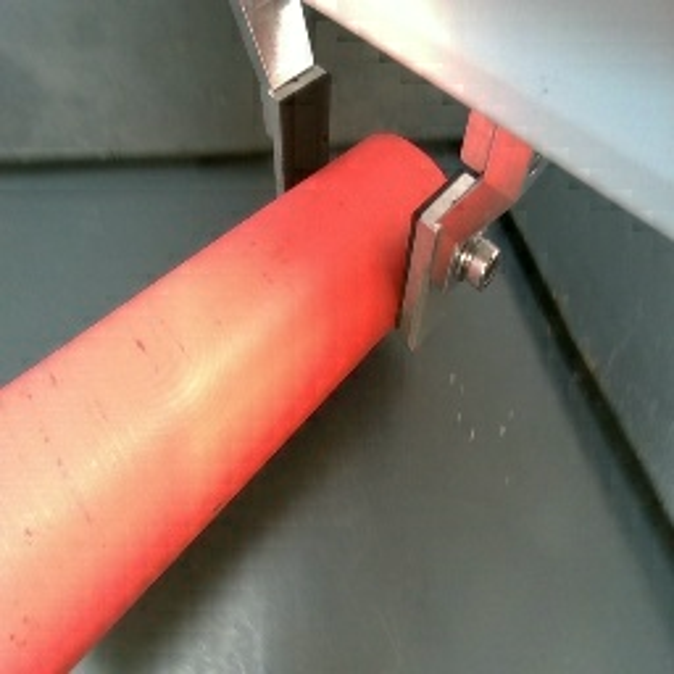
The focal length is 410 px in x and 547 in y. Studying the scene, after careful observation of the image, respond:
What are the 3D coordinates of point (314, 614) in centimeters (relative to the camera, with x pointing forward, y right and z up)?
(12.4, -0.4, -6.2)

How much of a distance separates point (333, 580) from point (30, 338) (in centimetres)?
13.3

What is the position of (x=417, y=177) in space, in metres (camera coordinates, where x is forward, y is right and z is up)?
(0.149, 0.032, 0.044)

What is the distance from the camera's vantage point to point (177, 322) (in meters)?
0.106

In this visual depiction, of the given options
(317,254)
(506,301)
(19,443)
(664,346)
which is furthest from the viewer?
(506,301)

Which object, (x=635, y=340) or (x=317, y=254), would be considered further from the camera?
(x=635, y=340)

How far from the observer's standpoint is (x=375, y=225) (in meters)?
0.136

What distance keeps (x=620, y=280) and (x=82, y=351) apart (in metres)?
0.193

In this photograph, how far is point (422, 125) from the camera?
230mm

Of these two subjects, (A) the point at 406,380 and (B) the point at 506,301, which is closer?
(A) the point at 406,380

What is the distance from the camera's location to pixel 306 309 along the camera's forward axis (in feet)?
0.387

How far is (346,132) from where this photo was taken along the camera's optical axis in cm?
22.2

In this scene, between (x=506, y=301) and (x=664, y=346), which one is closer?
(x=664, y=346)

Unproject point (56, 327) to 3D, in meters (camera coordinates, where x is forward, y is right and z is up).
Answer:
(0.161, -0.107, 0.004)

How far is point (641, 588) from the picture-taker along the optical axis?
137mm

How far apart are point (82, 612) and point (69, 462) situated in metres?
0.026

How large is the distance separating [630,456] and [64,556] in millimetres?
185

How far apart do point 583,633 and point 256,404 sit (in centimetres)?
11.6

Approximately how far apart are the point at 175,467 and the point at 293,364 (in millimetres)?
36

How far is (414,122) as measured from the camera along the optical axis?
229 mm

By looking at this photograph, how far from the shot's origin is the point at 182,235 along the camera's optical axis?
191 millimetres

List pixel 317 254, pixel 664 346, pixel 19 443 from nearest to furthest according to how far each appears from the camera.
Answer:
pixel 19 443 < pixel 317 254 < pixel 664 346

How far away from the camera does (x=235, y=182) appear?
8.32 inches
